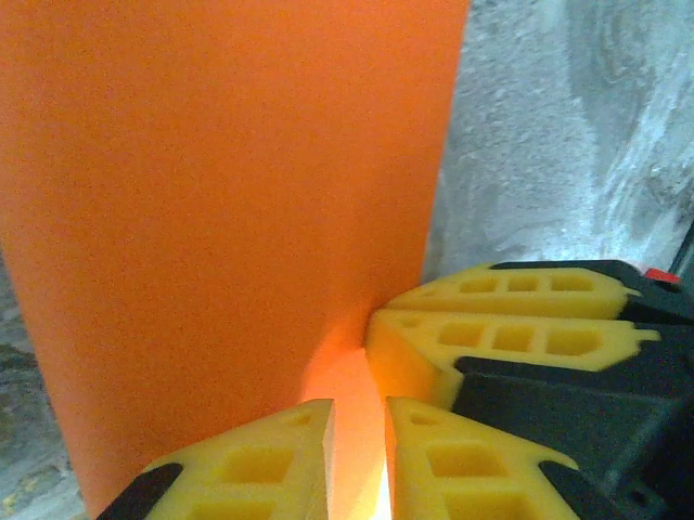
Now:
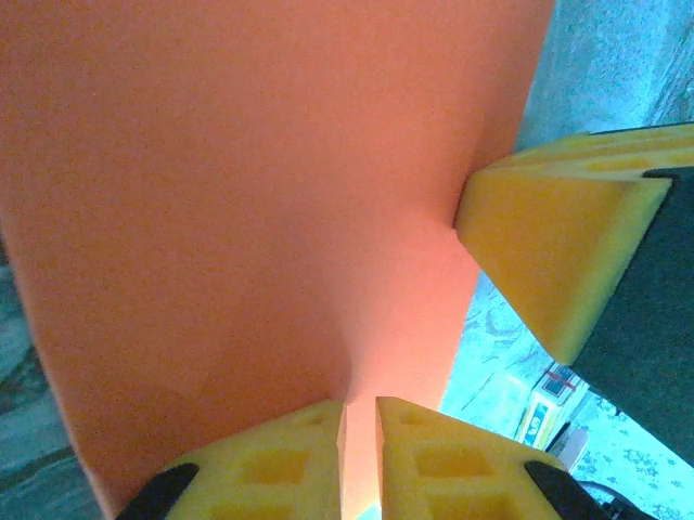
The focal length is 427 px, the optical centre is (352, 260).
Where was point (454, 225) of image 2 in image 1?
[364, 345]
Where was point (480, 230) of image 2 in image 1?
[375, 357]
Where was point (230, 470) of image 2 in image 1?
on the gripper
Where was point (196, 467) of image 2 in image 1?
on the gripper
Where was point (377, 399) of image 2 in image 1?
on the gripper
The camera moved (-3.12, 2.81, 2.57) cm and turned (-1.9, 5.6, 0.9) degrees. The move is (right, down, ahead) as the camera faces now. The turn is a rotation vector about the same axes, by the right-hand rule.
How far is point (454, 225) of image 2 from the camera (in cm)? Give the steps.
Same point in image 1: (364, 345)
Lens distortion: small
Without the rotation = (364, 345) rotated by (1.9, -5.6, -0.9) degrees = (323, 331)
Disparity in x = 323 - 454 = -131 px
Pixels from centre = 323 - 352 = -29 px
Depth = (focal length * move right - pixels from centre * move ahead) / disparity = (427 * (-3.12) - (-29) * 2.57) / (-131) = (-1332.24 - (-74.53)) / (-131) = -1257.71 / (-131) = 9.6 cm
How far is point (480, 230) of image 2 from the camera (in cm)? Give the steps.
Same point in image 1: (375, 357)
Lens distortion: small
Without the rotation = (375, 357) rotated by (1.9, -5.6, -0.9) degrees = (335, 342)
Disparity in x = 335 - 480 = -145 px
Pixels from centre = 335 - 352 = -17 px
Depth = (focal length * move right - pixels from centre * move ahead) / disparity = (427 * (-3.12) - (-17) * 2.57) / (-145) = (-1332.24 - (-43.69)) / (-145) = -1288.55 / (-145) = 8.9 cm
